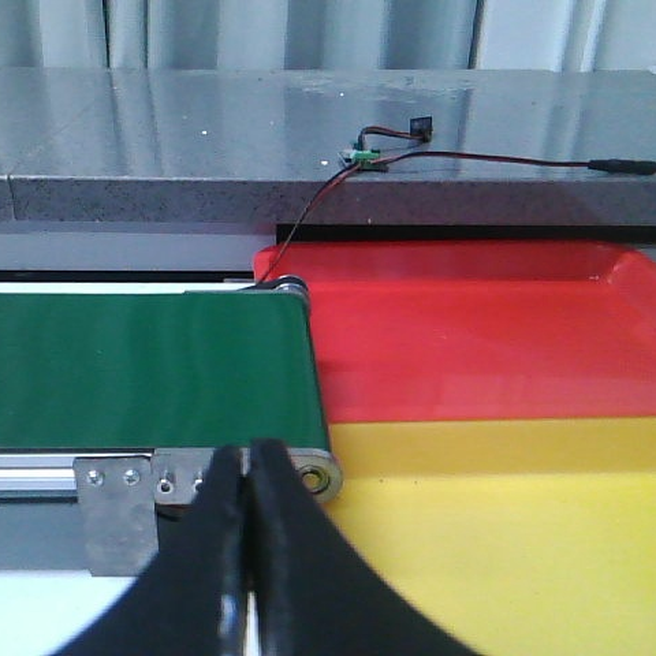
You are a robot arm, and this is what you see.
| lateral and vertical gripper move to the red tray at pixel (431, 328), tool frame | 138 mm right; 121 mm down |
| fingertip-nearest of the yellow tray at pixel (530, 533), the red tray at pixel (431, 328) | the yellow tray |
